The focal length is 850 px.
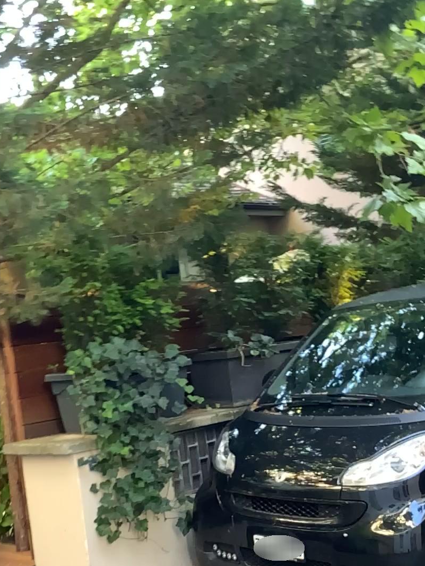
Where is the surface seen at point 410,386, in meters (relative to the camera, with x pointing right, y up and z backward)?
(0.97, -0.50, -4.14)

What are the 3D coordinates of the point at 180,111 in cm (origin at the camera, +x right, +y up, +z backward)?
(-17, 87, -446)

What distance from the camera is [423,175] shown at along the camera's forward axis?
4745mm

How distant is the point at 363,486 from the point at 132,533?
1.33 m

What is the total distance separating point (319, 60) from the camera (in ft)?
15.0

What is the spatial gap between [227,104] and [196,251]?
84cm

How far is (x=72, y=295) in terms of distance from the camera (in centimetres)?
443

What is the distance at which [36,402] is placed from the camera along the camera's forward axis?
4.64 meters

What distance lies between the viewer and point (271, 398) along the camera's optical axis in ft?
15.1

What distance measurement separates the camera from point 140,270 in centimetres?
471

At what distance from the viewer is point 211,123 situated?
4.48m

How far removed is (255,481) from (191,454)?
83 cm

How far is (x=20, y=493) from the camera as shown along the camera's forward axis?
14.7 feet

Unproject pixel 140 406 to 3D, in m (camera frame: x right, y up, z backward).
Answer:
(-0.37, -0.63, -4.33)

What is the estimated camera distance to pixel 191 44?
4.23 m
